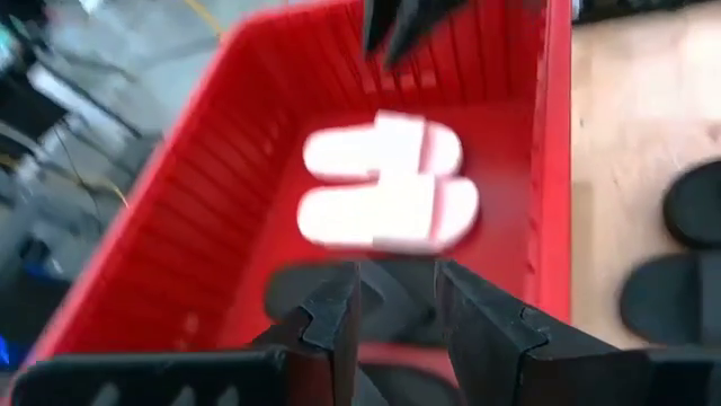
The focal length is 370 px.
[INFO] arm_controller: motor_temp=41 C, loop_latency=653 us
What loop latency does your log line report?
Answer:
The log line reports a loop latency of 653 us.
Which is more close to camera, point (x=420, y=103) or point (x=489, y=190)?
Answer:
The nearer to the camera, of point (x=420, y=103) and point (x=489, y=190), is point (x=489, y=190).
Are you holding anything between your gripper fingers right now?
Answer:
No, I don't appear to be gripping anything; my fingers are open.
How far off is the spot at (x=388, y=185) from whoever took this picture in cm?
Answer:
The distance between the camera and the spot at (x=388, y=185) comes out to 48.5 centimeters.
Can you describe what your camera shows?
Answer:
My open black gripper is over a red plastic bin containing pale and dark slide sandals, with more dark sandals on a light surface to the right and a cluttered floor area to the left.
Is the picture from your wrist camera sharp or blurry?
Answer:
It is fairly blurry, with soft edges throughout the view.
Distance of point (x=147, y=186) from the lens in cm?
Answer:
The estimated depth of point (x=147, y=186) from the camera is 41.1 centimeters.
